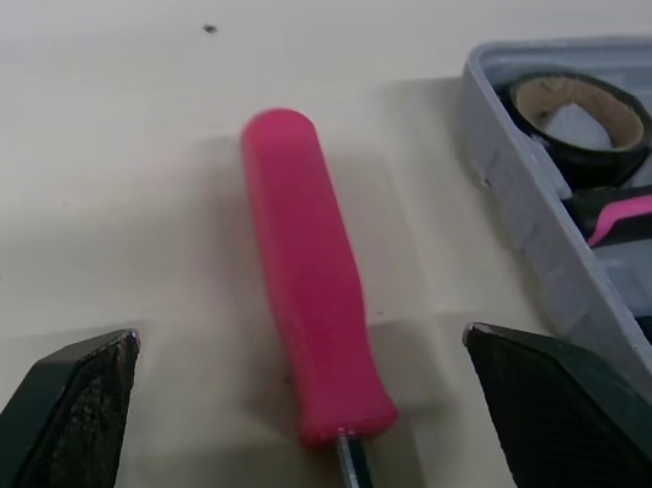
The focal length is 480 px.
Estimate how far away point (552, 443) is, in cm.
7.4
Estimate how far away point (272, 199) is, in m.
0.113
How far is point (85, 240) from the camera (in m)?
0.119
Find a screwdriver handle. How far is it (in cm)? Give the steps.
Position in the image: (315, 320)
Endpoints: (265, 285), (356, 263)
Apparent span = sqrt((356 - 265)**2 + (285 - 263)**2) = 94 px
Real span ~ 2.0 cm
Depth = focal length * real span / apparent span = 480 * 2.0 / 94 = 10.2 cm
